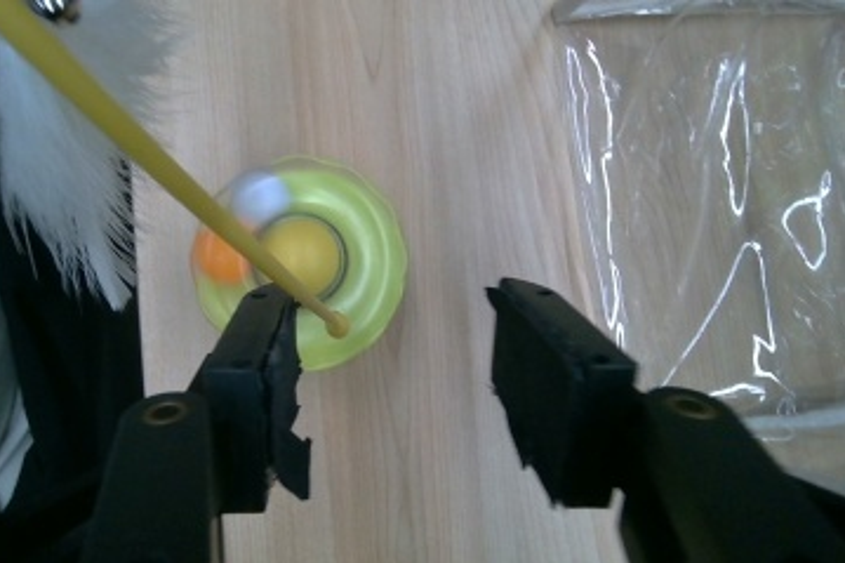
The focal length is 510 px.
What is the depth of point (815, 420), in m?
0.27
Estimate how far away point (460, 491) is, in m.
0.25
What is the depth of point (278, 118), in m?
0.26
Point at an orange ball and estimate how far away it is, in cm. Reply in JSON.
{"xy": [222, 265], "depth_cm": 19.7}
